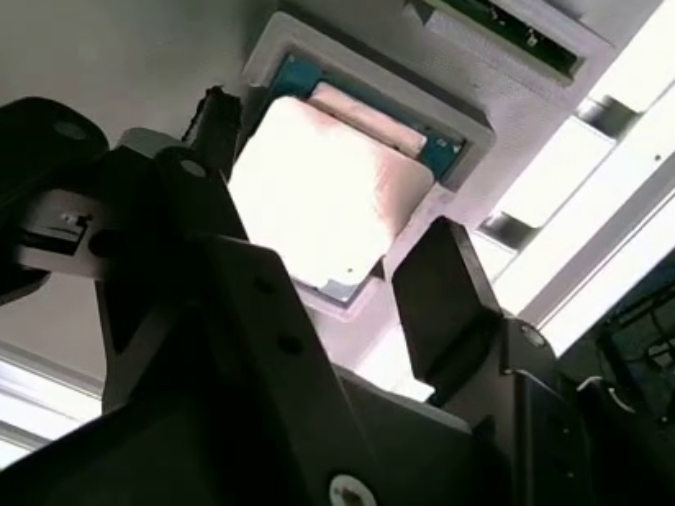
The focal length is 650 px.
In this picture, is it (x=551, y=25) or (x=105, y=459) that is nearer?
(x=105, y=459)

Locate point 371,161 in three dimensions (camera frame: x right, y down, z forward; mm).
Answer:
(8, -21, 149)

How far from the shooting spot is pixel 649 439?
110 millimetres

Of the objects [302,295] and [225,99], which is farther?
[302,295]

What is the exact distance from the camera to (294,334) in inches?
3.32

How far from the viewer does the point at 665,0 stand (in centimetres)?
15.2

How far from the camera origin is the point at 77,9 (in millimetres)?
143

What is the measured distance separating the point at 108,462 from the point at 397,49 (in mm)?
116

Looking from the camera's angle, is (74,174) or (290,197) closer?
(74,174)

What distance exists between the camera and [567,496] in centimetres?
8.4

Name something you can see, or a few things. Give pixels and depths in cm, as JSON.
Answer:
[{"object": "cpu", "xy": [331, 190], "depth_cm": 15.3}]

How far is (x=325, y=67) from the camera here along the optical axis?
14.1cm

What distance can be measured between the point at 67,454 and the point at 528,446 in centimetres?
5.8

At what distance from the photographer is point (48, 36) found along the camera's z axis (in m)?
0.15

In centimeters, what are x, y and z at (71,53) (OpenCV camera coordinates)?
(-6.4, -4.8, 14.8)

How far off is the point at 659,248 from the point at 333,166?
0.10m

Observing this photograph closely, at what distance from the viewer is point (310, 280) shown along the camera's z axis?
0.555 feet

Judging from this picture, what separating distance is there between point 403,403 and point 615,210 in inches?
4.60
